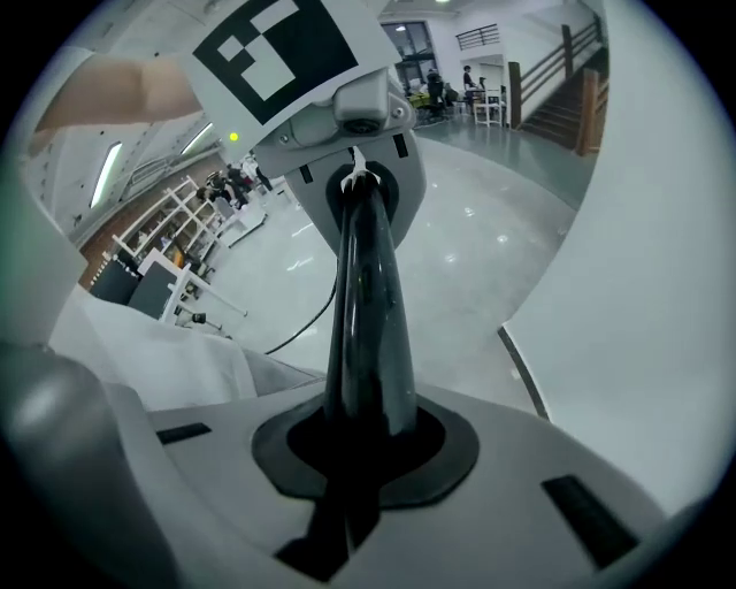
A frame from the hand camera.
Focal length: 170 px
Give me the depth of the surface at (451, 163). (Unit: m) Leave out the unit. 2.042
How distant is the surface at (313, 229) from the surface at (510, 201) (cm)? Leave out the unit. 225.2
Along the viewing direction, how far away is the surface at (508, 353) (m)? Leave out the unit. 0.775
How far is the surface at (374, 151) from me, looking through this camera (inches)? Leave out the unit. 4.0
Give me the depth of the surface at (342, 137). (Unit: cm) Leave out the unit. 9.1
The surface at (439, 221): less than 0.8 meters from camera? No.
